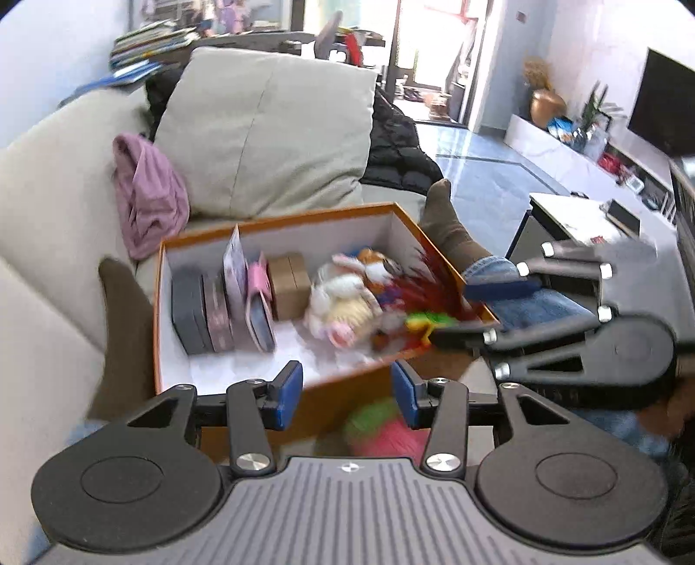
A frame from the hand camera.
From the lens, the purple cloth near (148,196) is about 41.1 cm away.
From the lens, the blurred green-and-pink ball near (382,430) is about 25.0 cm away.
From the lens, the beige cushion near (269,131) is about 49.5 cm away.
